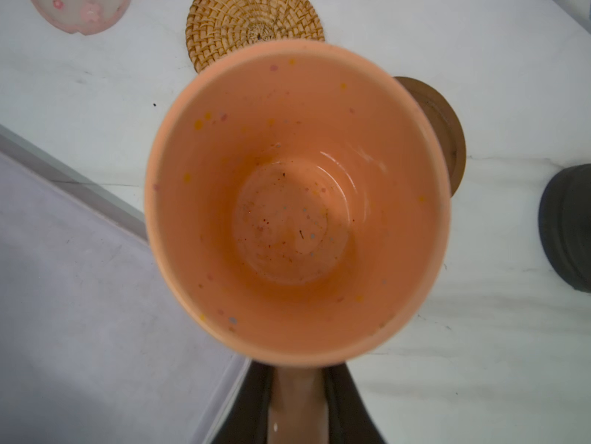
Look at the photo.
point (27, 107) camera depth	16.5 centimetres
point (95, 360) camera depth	16.1 centimetres
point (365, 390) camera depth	19.2 centimetres
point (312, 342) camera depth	6.5 centimetres
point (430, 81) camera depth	21.8 centimetres
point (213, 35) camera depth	18.4 centimetres
